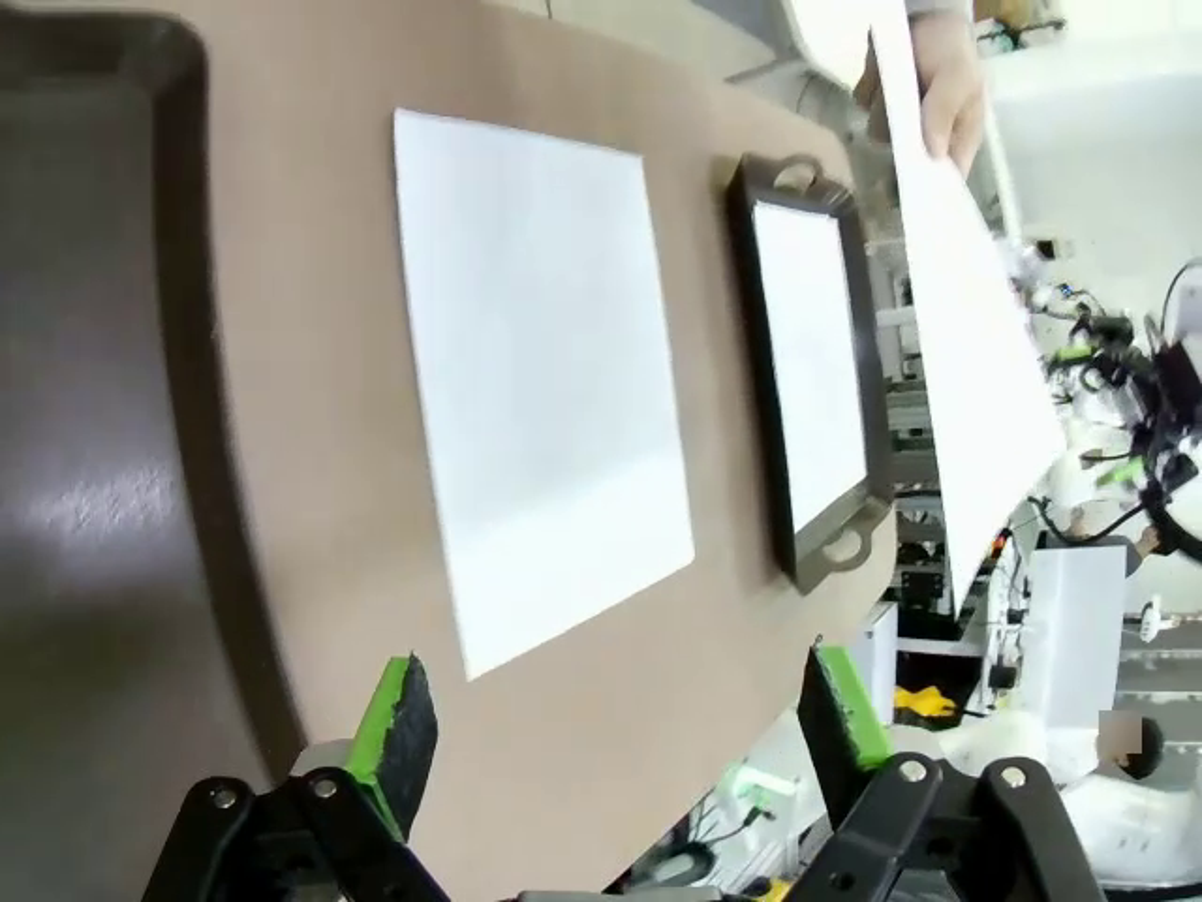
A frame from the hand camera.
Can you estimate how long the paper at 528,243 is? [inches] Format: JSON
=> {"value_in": 11.8}
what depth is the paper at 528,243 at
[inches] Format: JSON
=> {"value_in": 14.9}
